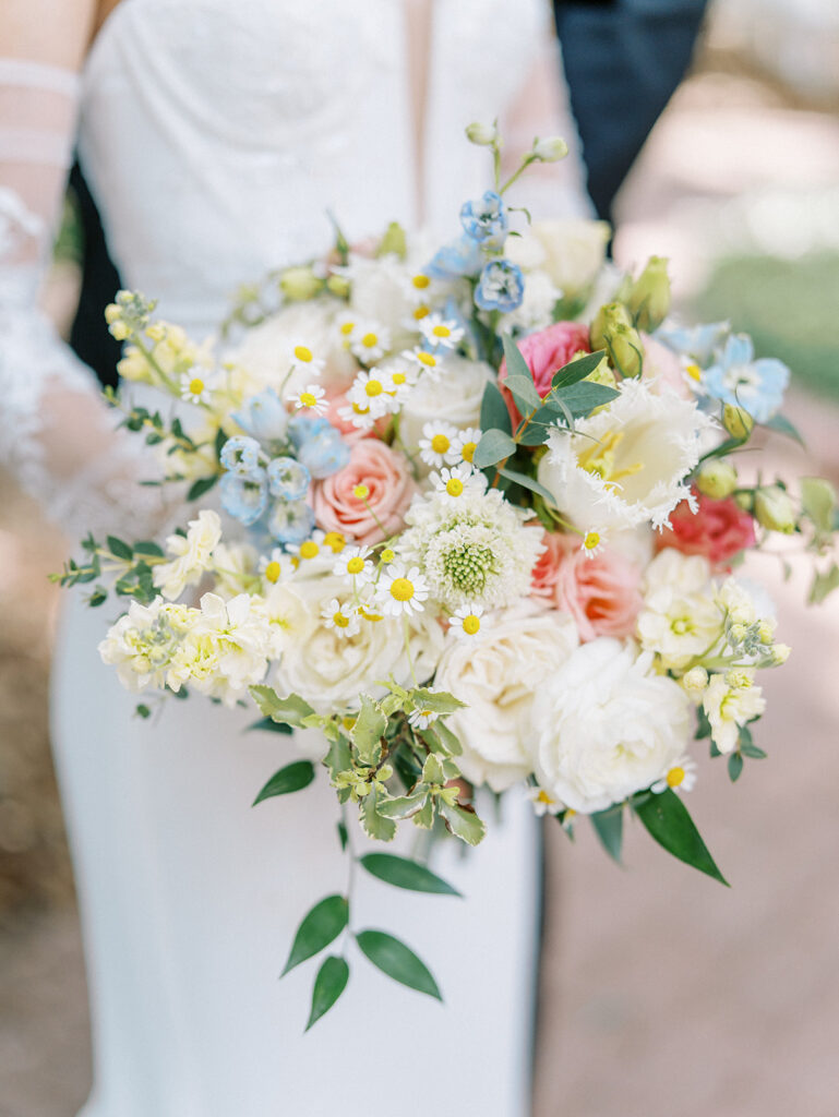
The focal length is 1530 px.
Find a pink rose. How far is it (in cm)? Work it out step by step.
Pixel: (376, 500)
Opposite edges: (331, 530), (403, 454)
Apparent span = √((403 - 331)² + (530 - 454)²) = 105 px
Physical span ≈ 4.6 cm
Distance from the camera = focal length · physical span / apparent span = 1530 · 4.6 / 105 = 67.0 cm
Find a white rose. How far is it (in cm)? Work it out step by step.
Pixel: (502, 689)
Opposite edges: (472, 781), (526, 607)
Apparent span = √((526 - 472)² + (781 - 607)²) = 182 px
Physical span ≈ 7.8 cm
Distance from the camera = focal length · physical span / apparent span = 1530 · 7.8 / 182 = 65.6 cm
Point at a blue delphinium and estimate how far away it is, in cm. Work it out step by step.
Pixel: (746, 379)
Opposite edges: (716, 358), (782, 403)
Apparent span = √((782 - 716)² + (403 - 358)²) = 80 px
Physical span ≈ 3.8 cm
Distance from the camera = focal length · physical span / apparent span = 1530 · 3.8 / 80 = 72.7 cm
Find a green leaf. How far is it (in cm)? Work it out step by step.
Pixel: (406, 874)
Opposite edges: (359, 857), (459, 892)
Apparent span = √((459 - 359)² + (892 - 857)²) = 106 px
Physical span ≈ 5.0 cm
Distance from the camera = focal length · physical span / apparent span = 1530 · 5.0 / 106 = 72.2 cm
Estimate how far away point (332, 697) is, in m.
0.647
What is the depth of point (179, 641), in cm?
60.7
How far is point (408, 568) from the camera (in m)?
0.629
